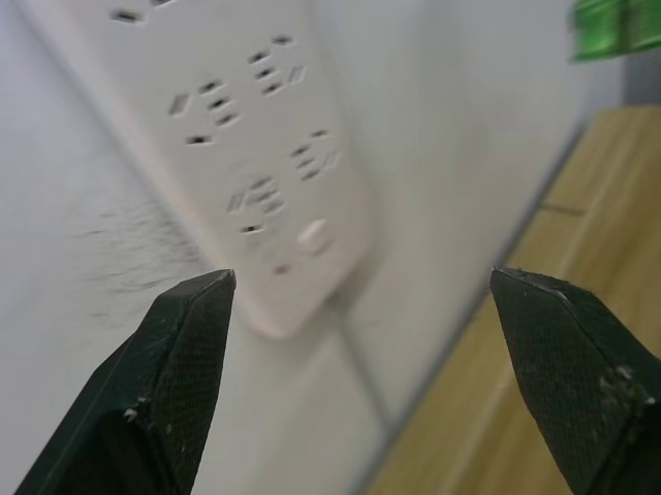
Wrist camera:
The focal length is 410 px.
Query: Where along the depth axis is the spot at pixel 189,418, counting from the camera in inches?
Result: The depth is 2.7 inches.
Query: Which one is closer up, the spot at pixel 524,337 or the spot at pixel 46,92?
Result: The spot at pixel 524,337 is the nearer one.
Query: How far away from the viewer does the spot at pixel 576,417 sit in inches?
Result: Depth: 2.7 inches.
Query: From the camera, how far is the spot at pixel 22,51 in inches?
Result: Its depth is about 4.4 inches.
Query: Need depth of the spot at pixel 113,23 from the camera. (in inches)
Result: I'd say 4.9 inches.
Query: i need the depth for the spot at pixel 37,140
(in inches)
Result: I'd say 4.7 inches.
